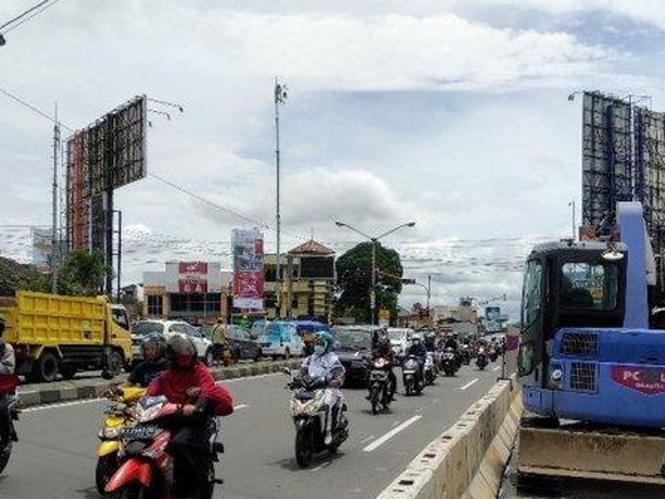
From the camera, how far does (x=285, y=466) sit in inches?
430

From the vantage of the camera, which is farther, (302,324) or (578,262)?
(302,324)

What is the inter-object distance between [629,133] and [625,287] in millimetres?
41540

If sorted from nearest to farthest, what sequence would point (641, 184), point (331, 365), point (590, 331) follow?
point (590, 331), point (331, 365), point (641, 184)

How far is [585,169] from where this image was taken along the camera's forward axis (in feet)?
160

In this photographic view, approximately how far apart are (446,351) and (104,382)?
14638mm

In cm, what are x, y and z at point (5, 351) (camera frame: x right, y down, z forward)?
(-353, 110, 1010)

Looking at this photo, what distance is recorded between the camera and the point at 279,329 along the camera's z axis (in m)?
44.0

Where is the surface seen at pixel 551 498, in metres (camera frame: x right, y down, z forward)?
(2.24, 2.54, 9.36)

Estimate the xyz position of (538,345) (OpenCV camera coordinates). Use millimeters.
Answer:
(2427, 1125, 10779)

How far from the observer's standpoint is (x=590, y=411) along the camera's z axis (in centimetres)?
950

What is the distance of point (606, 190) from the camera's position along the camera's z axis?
4782cm

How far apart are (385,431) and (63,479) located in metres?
6.42

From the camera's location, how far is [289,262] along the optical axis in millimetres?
77855

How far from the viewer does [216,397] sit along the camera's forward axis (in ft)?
23.4

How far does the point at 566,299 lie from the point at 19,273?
53.1 meters

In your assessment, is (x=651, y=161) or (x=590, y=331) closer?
(x=590, y=331)

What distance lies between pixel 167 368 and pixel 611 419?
4591mm

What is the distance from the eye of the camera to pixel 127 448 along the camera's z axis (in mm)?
6312

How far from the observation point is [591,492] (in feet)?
32.6

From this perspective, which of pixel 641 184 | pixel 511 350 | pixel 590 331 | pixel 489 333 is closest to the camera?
pixel 590 331

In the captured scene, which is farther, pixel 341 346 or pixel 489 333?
pixel 489 333

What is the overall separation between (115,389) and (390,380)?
10.1 metres
